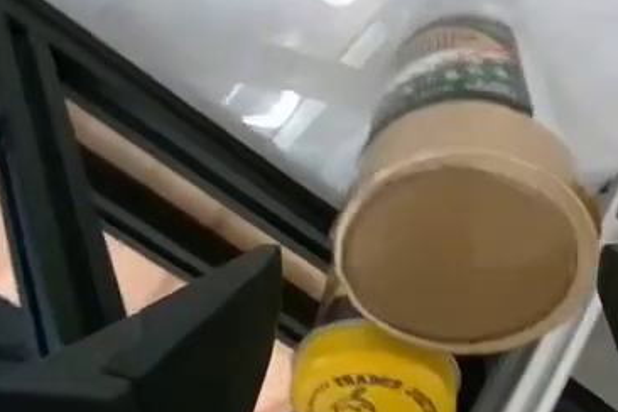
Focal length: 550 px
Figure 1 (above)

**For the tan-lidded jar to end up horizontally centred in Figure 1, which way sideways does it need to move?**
left

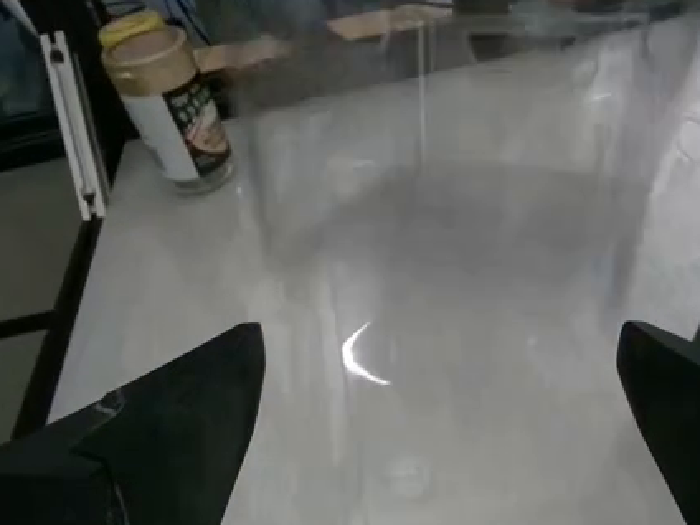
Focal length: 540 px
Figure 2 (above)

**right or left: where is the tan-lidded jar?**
left

